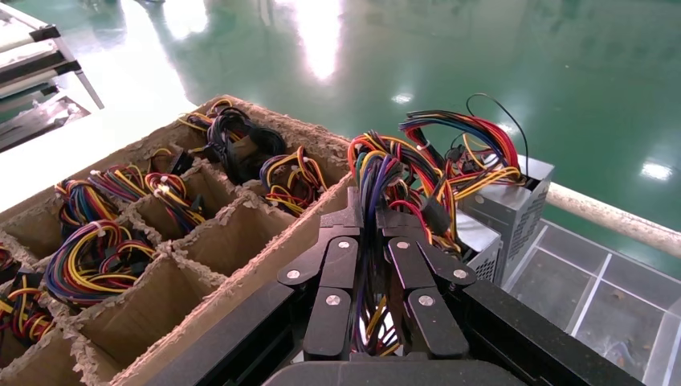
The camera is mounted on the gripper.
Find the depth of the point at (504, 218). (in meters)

I'd estimate 0.337 m.

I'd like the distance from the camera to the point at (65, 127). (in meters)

That's 0.974 m.

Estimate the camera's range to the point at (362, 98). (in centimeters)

Its depth is about 216.4 cm.

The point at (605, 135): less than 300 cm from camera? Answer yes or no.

Yes.

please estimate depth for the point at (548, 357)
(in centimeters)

7.5 cm, roughly.

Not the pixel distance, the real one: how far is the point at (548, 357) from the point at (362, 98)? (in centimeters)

Just about 218.7 cm.

